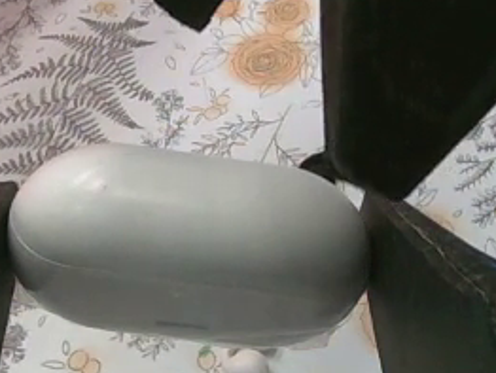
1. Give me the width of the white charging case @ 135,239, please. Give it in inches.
Roughly 1.3 inches.
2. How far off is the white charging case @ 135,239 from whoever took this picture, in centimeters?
It's roughly 12.3 centimeters from the lens.
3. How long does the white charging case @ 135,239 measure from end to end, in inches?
I'd say 2.5 inches.
